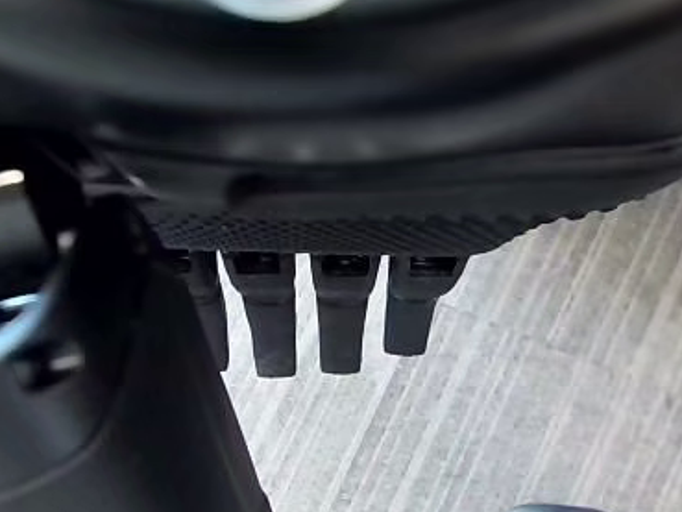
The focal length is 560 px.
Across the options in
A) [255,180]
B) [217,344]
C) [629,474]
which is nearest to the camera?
[255,180]

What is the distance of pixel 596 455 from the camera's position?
53.4 centimetres

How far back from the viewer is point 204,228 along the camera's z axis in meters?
0.09

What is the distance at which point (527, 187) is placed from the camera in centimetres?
6.8

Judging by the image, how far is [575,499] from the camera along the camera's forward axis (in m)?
0.53

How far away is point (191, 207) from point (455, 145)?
0.03 m

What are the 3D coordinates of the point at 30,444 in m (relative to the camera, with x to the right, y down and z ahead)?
(-0.026, 0.016, 0.045)

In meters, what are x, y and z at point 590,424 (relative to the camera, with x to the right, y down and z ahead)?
(0.245, 0.166, 0.541)

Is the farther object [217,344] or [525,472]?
[525,472]

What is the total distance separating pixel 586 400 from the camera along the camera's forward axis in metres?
0.55

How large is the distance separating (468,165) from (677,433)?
590 mm

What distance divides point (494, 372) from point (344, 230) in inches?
20.20

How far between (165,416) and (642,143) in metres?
0.06

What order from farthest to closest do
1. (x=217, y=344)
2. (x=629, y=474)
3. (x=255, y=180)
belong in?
(x=629, y=474)
(x=217, y=344)
(x=255, y=180)

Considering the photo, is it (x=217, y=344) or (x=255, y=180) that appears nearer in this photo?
(x=255, y=180)

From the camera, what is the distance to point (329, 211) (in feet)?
0.23

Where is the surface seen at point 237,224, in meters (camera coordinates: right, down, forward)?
(-0.016, -0.005, 0.086)

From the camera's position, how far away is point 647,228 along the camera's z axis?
1.887ft

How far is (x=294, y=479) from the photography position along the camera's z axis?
0.57 meters

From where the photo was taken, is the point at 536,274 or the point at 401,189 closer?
the point at 401,189

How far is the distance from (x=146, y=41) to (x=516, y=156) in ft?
0.12

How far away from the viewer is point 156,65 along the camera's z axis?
49mm

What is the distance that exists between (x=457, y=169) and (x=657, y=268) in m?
0.59
